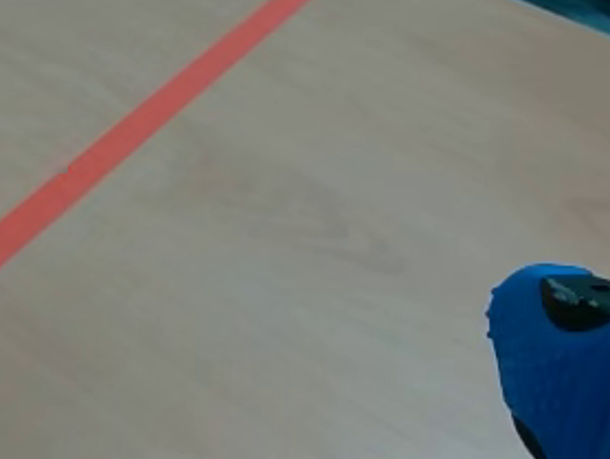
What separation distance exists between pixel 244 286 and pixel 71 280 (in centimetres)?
8.0

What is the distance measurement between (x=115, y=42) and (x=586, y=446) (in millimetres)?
465

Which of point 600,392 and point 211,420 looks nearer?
point 600,392

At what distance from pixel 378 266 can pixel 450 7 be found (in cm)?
24.9

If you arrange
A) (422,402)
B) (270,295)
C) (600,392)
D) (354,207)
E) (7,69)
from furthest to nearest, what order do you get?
(7,69) → (354,207) → (270,295) → (422,402) → (600,392)

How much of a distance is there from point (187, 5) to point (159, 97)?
0.096 metres

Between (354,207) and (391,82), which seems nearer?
(354,207)

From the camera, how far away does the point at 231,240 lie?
0.420 m

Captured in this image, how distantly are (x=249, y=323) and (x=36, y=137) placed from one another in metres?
0.161

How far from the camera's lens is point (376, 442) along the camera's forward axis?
13.97 inches

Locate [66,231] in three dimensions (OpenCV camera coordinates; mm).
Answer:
(-115, 1, 406)

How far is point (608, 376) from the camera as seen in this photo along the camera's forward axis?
0.299 ft

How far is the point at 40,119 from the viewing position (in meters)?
0.458

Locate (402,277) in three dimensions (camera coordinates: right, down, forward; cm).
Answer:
(4.6, 2.4, 42.1)

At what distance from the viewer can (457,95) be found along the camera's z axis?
20.89 inches

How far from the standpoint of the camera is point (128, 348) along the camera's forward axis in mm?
366

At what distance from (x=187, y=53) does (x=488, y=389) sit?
0.884 ft

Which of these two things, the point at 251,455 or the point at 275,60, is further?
the point at 275,60

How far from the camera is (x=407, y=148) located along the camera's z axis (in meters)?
0.489

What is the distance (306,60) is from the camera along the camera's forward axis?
1.745 feet

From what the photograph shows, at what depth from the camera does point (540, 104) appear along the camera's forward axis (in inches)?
21.08

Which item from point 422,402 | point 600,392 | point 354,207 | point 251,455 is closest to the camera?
point 600,392

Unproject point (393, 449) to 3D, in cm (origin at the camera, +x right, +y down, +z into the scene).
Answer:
(3.6, 9.0, 35.4)
